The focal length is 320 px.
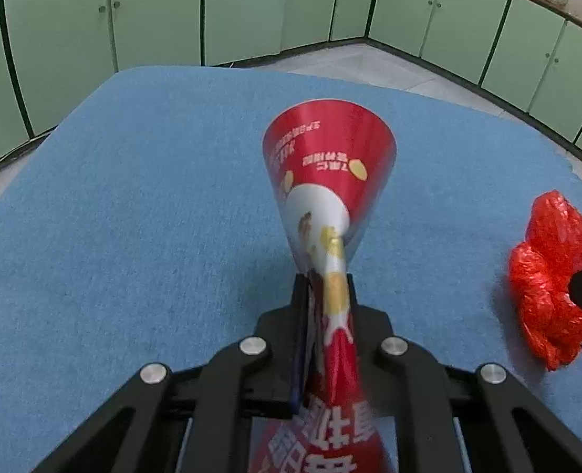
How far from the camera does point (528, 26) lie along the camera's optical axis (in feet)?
3.859

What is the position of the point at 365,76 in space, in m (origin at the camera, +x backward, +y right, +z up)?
(-1.618, 0.407, 0.890)

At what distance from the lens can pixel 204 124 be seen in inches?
10.02

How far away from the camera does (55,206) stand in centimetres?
18.5

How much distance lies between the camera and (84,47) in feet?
2.969

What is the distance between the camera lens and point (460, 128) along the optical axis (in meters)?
0.290

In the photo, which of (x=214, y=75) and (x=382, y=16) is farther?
(x=382, y=16)

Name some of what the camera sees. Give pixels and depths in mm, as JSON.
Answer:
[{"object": "blue cloth", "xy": [111, 230], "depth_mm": 178}, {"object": "bag", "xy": [552, 273], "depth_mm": 137}, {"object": "red drink can", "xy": [329, 178], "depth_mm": 104}]

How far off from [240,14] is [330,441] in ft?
5.488

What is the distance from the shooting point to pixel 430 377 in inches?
2.55

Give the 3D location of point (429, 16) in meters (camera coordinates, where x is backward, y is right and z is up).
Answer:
(-1.609, 0.879, 1.435)

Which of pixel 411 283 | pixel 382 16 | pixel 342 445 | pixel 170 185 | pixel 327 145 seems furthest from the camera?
pixel 382 16

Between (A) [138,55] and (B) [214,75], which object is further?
(A) [138,55]

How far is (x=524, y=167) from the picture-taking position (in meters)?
0.254

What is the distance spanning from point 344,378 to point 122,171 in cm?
21.2

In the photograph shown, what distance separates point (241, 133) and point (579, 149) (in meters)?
2.116

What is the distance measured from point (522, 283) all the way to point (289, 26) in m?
1.843

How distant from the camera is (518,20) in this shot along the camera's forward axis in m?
1.203
